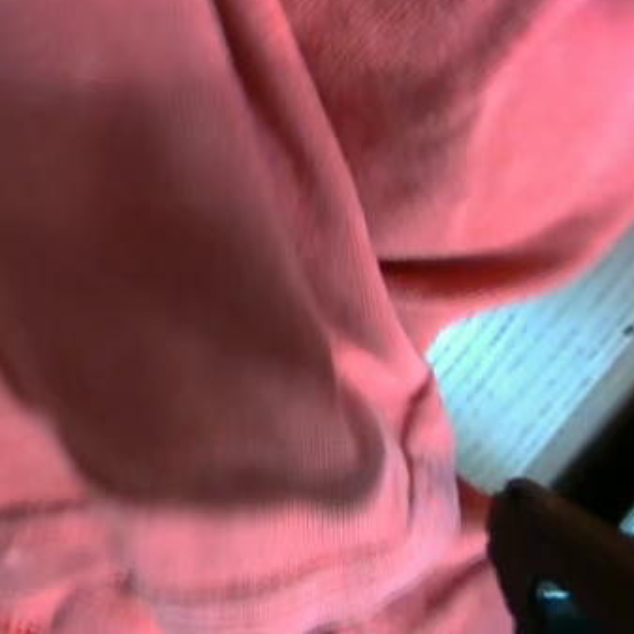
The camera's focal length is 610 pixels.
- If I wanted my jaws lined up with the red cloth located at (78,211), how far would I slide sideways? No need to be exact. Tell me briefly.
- Should be 3 cm to the left.
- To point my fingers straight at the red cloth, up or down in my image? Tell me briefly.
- Should be up.
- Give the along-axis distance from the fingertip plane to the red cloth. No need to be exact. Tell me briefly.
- Approximately 5 cm.
